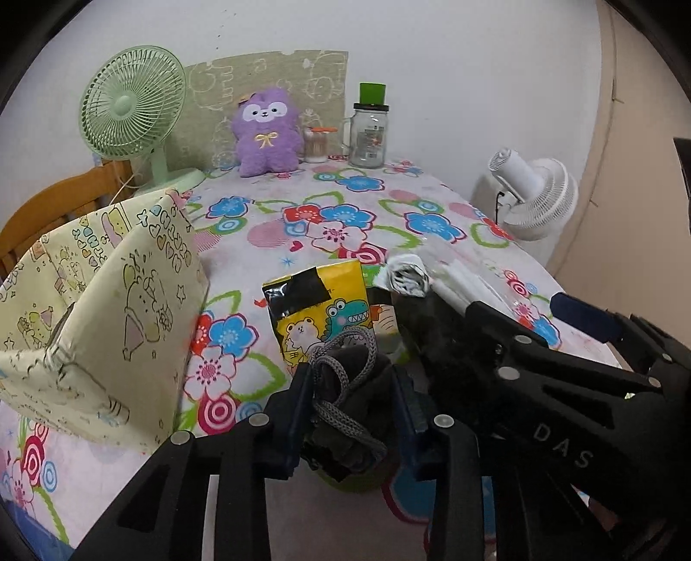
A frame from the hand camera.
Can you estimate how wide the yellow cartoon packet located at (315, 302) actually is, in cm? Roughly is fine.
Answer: 5 centimeters
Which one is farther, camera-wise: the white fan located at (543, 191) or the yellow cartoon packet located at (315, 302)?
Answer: the white fan
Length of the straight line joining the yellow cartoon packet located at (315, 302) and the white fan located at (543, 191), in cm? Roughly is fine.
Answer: 76 centimeters
